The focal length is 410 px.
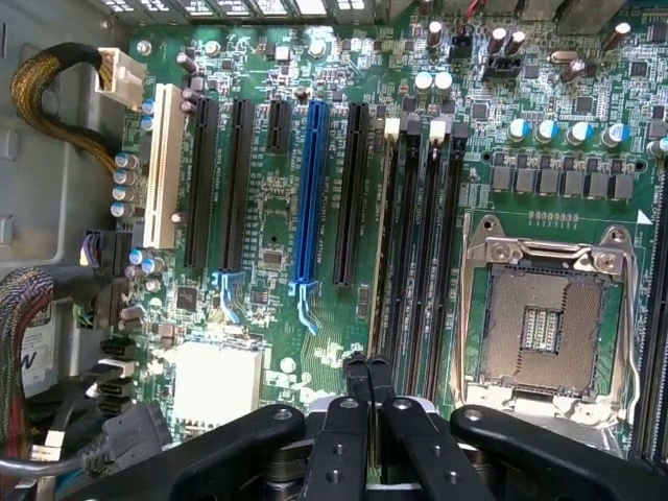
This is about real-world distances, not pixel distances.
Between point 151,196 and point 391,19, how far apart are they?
0.152 m

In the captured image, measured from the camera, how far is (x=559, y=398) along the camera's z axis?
189 millimetres

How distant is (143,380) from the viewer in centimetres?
23.6

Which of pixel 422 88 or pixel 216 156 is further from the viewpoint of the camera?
pixel 216 156

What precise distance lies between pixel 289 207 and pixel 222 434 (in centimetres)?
14.1

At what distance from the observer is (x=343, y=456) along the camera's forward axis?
0.081 meters

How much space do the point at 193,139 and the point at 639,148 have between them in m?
0.220

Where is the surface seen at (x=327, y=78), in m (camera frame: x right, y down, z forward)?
(-0.003, -0.091, 0.211)

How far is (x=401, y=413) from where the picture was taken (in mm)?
106

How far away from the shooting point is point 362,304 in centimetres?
20.9

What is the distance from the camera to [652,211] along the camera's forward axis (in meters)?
0.183

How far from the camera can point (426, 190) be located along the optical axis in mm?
198

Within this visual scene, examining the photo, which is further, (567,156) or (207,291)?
(207,291)

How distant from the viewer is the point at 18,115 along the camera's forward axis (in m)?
0.181

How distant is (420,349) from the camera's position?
0.202 metres

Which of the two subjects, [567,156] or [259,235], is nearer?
[567,156]

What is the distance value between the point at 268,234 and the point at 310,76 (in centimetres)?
8.5

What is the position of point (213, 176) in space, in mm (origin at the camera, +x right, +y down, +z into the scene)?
(-65, -43, 223)

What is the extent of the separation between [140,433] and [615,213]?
0.774 ft

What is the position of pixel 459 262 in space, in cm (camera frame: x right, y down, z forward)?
(6.1, 0.4, 19.8)

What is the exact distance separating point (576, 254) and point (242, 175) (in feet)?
0.550
